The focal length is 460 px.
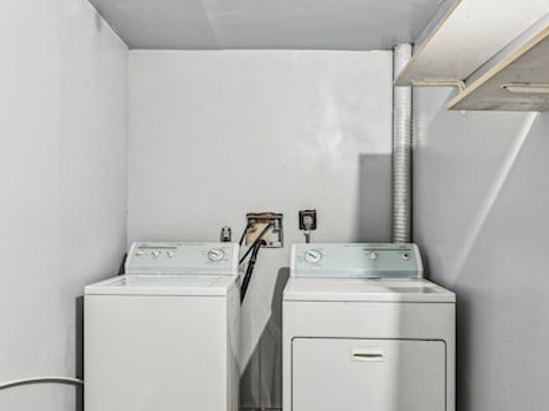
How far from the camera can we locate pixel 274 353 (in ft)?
8.90

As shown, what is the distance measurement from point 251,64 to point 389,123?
0.88m

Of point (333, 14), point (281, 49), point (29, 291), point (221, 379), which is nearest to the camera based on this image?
point (29, 291)

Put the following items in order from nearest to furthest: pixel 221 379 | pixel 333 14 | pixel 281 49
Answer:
pixel 221 379 → pixel 333 14 → pixel 281 49

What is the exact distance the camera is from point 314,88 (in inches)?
109

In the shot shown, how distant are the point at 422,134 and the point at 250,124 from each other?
0.97m

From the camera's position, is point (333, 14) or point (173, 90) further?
point (173, 90)

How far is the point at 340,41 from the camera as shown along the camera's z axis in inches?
104

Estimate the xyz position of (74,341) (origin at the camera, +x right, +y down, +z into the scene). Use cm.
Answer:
(-89, 61, 204)

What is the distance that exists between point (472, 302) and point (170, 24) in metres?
1.98

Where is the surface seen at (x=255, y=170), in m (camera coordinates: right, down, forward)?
(-0.11, -0.20, 2.75)

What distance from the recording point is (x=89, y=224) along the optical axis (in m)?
2.19

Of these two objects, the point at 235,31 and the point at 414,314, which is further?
the point at 235,31

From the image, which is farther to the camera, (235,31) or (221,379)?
(235,31)

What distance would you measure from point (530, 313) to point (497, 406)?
0.42 metres

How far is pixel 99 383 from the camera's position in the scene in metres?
1.98

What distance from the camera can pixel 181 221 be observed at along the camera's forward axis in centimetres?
275

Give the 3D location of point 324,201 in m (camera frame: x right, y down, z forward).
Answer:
(0.29, -0.02, 2.75)

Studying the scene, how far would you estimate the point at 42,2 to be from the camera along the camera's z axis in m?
1.80

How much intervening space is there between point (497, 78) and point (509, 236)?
0.63m

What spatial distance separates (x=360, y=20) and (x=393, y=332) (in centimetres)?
154

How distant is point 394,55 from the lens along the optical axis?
2.73 meters

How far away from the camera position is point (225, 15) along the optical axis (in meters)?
2.35
